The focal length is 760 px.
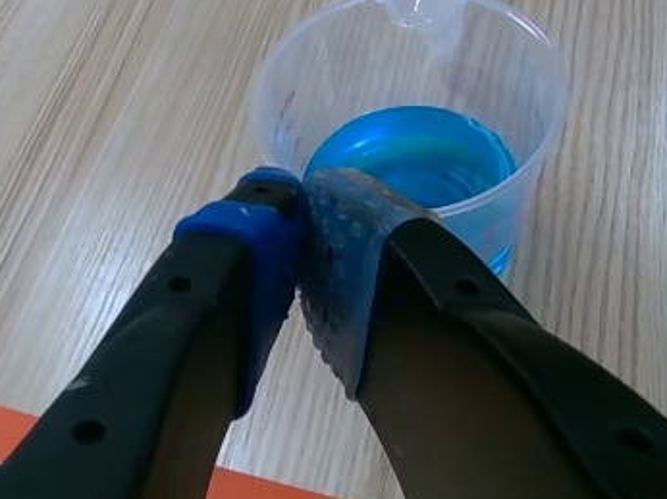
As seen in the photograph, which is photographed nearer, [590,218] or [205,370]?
[205,370]

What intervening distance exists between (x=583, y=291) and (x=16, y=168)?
25.9cm

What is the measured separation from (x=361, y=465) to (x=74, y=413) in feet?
0.673

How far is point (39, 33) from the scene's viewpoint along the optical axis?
1.331 ft

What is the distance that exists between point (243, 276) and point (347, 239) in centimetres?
2.2

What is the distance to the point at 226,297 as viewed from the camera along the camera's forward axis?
0.093 meters

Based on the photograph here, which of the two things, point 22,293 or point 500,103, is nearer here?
point 500,103

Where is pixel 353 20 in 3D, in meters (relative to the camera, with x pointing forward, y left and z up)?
(0.259, -0.007, 0.079)

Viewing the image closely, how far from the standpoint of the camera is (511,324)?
87 mm

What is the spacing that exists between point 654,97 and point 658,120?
0.012 m

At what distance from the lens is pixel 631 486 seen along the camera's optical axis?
0.066 m

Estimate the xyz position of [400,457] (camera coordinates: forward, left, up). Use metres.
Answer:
(0.109, -0.009, -0.029)

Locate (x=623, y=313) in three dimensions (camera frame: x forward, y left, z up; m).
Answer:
(0.281, -0.100, -0.022)

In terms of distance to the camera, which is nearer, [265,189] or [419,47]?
[265,189]

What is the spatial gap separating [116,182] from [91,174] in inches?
0.58

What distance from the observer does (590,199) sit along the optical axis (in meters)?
0.307

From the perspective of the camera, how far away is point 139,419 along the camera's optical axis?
0.069m

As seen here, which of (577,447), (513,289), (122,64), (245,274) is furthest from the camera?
(122,64)

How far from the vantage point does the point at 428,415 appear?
0.320ft

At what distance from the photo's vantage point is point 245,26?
385 mm

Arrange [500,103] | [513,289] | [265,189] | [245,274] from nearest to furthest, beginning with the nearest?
[245,274] < [265,189] < [500,103] < [513,289]

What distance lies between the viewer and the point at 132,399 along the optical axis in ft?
0.233

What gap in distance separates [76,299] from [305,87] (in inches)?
5.29
